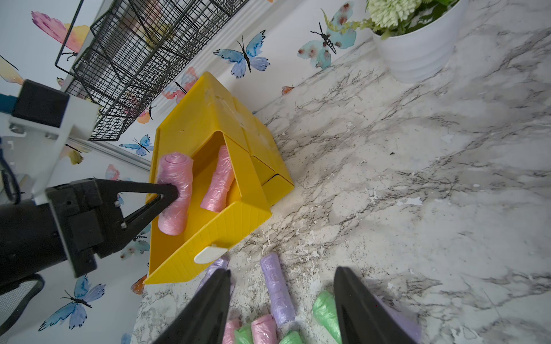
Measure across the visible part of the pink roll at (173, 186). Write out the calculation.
Actual size ~ 10.6 cm
Edge pixels: (171, 234), (176, 152)
Size in pixels = sqrt((176 - 171)**2 + (234 - 152)**2) = 82 px
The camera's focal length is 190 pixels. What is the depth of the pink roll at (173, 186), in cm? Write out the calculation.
Distance from the camera = focal length * actual size / size in pixels = 190 * 10.6 / 82 = 24.6 cm
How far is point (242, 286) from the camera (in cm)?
42.2
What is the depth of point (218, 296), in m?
0.085
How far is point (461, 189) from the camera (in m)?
0.273
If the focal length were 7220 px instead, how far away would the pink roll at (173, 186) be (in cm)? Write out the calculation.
Distance from the camera = focal length * actual size / size in pixels = 7220 * 10.6 / 82 = 933.3 cm
